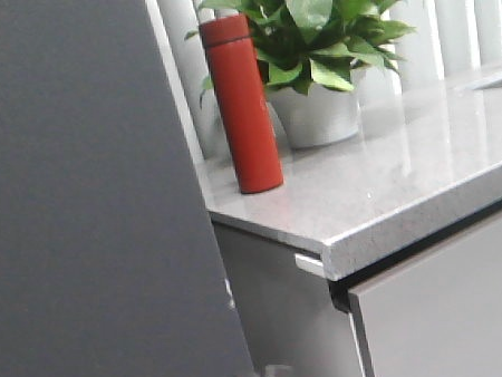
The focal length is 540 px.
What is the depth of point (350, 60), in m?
0.948
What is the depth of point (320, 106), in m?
1.069
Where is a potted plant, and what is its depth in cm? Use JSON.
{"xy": [310, 61], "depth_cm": 93.2}
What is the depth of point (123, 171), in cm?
39.9
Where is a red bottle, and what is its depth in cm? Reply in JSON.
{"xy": [240, 100], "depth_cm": 81.0}
